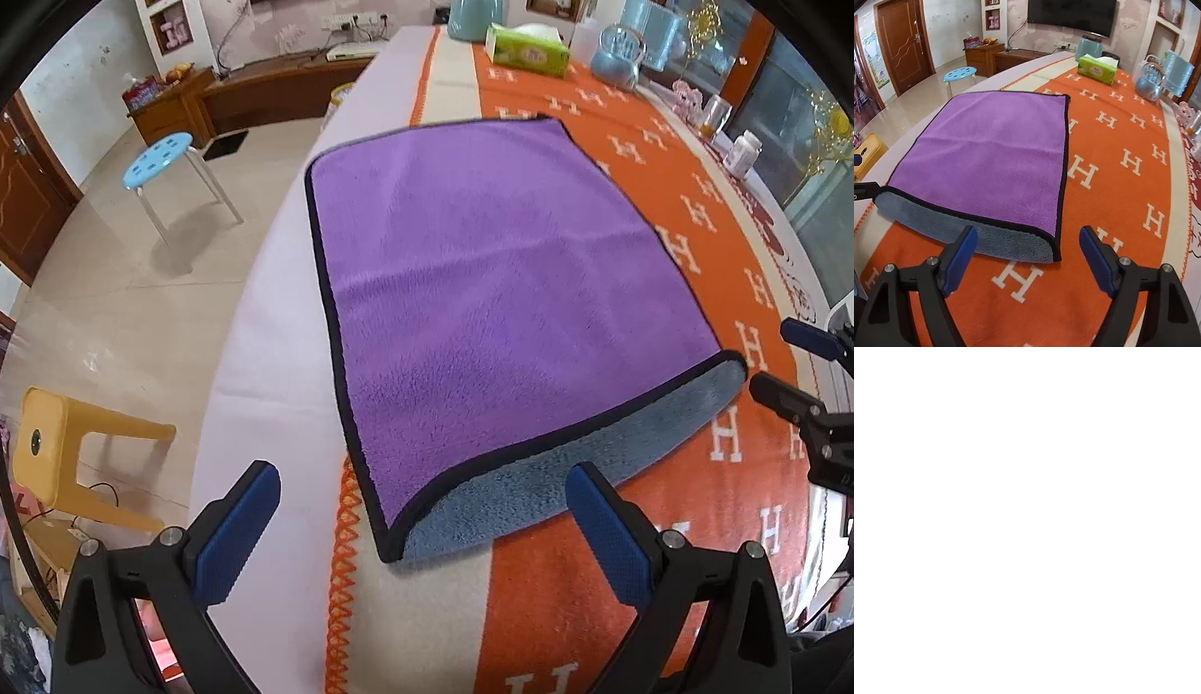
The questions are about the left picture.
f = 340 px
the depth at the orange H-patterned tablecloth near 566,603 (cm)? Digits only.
13.8
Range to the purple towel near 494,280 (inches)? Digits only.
8.4
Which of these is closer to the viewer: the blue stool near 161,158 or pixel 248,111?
blue stool near 161,158
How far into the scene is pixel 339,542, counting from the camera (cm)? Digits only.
15.1
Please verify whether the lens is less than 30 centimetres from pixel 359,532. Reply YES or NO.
YES
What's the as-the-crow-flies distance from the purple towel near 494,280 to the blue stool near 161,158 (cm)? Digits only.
128.3
